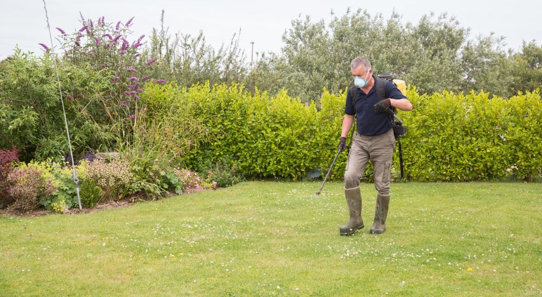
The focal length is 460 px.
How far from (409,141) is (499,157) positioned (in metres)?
1.90

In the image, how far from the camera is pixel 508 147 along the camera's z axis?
32.2 feet

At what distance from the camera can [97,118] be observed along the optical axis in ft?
31.3

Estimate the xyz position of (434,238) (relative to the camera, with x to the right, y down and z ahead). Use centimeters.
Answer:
(198, 109, 558)

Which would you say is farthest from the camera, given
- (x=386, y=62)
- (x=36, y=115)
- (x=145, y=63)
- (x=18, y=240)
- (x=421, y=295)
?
(x=386, y=62)

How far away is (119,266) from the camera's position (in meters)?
4.68

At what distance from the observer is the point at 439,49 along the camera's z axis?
80.3 ft

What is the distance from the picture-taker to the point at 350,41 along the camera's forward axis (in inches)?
898

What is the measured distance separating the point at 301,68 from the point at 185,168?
13958 millimetres

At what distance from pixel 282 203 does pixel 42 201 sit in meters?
3.93

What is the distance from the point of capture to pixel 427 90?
2181cm

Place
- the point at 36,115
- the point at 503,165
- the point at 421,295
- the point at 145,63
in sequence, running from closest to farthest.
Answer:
1. the point at 421,295
2. the point at 36,115
3. the point at 503,165
4. the point at 145,63

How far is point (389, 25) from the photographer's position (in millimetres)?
23516

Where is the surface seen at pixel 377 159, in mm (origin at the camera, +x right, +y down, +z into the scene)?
(1332, 141, 5734)

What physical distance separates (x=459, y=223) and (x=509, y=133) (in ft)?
14.6

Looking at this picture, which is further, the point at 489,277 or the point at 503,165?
the point at 503,165

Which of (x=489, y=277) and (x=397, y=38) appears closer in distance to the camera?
(x=489, y=277)

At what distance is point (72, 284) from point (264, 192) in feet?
16.9

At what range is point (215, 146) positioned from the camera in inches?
416

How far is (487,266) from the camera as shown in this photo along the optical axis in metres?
4.54

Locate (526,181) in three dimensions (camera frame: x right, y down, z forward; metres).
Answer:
(5.66, 0.72, 10.20)

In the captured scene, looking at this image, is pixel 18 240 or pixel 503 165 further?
pixel 503 165

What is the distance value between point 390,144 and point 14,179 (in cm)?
569
